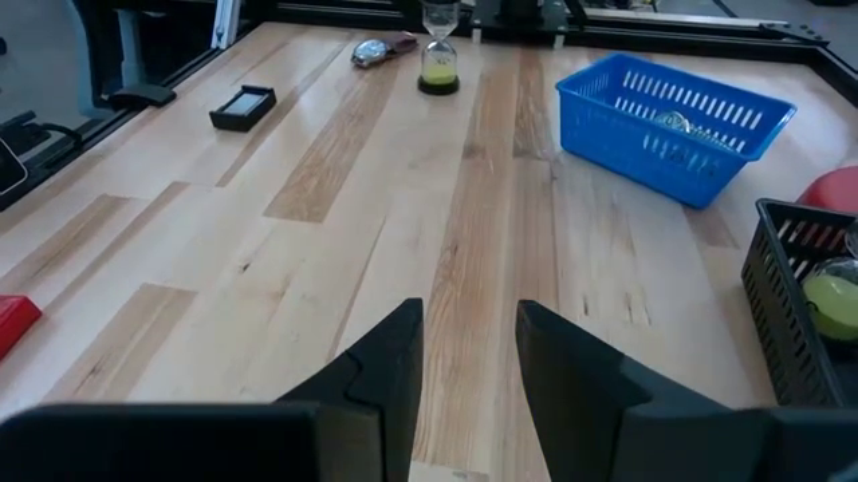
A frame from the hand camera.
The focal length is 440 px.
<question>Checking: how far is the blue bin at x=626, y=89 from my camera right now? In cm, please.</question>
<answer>About 41.2cm.</answer>
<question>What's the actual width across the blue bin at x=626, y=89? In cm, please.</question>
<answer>About 14.1cm.</answer>
